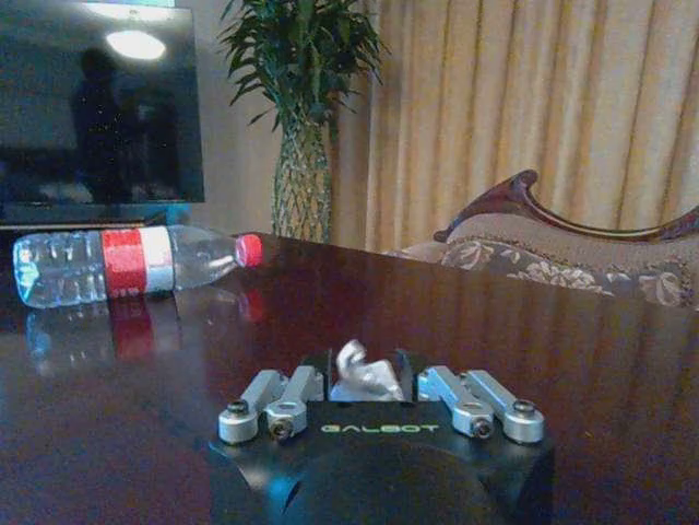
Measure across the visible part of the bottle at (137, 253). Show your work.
Real span ≈ 5.9 cm
Opposite edges: (136, 229), (140, 293)
Span in pixels = √((140 − 136)² + (293 − 229)²) = 64 px
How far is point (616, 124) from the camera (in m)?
1.78
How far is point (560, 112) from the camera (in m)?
1.90
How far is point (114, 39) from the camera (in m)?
1.98
